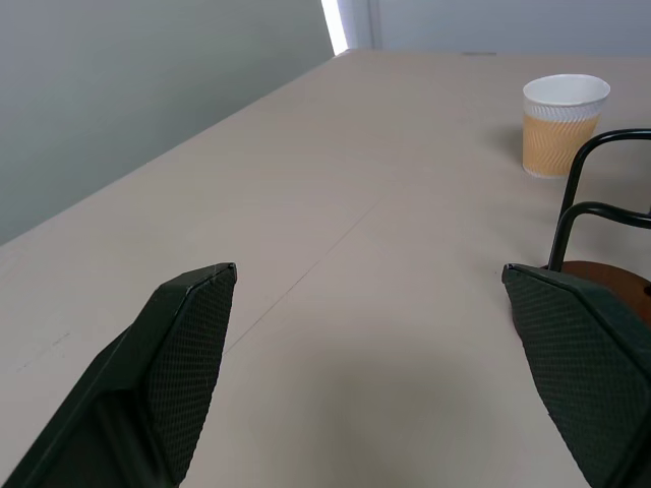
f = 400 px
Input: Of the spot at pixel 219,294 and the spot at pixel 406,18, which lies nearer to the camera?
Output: The spot at pixel 219,294.
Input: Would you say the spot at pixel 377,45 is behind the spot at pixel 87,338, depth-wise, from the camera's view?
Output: Yes.
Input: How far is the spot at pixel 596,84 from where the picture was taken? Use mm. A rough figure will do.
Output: Roughly 353 mm.
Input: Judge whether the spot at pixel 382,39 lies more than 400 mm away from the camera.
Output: Yes.
